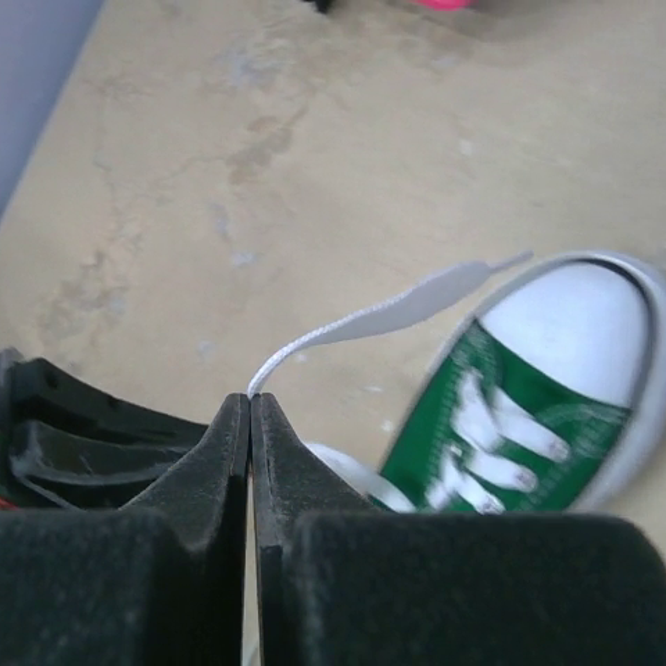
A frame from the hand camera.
To put the green canvas sneaker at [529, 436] at the image centre by sliding the object itself, should it move right or left?
1) left
2) right
1

To tow the white toe cap at [570, 319] toward the nearer side edge of the picture, do you pull it right?
1) yes
2) no
1

